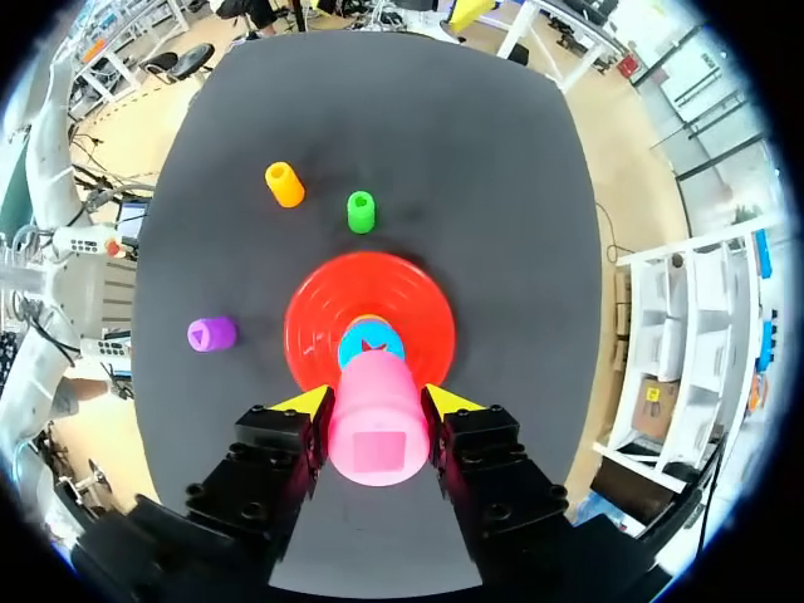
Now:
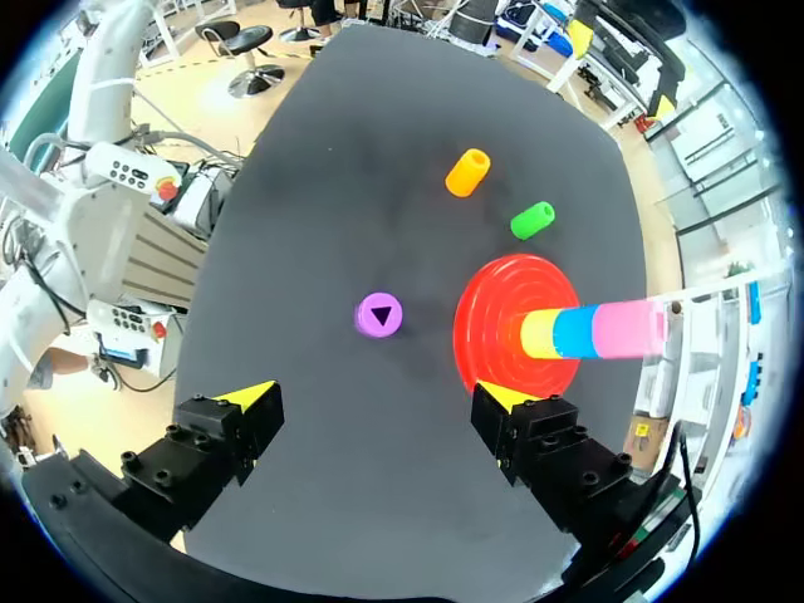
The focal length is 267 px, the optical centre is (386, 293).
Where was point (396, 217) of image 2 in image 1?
[234, 246]
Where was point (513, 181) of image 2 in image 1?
[358, 169]
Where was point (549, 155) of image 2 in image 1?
[423, 119]
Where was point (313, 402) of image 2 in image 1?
[201, 399]
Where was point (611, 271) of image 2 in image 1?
[523, 243]
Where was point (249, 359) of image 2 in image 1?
[164, 370]
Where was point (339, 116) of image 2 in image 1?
[201, 161]
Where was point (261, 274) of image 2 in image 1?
[161, 310]
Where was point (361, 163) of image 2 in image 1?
[211, 204]
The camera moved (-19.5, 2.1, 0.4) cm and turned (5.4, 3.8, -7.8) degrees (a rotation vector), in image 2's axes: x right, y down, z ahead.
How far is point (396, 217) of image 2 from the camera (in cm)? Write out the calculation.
Match in image 1: (234, 246)
Lens distortion: too large to triangulate
Estimated depth ~ 25.7 cm
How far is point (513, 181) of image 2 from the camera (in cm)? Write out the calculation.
Match in image 1: (358, 169)
Lens distortion: too large to triangulate
Estimated depth ~ 29.1 cm
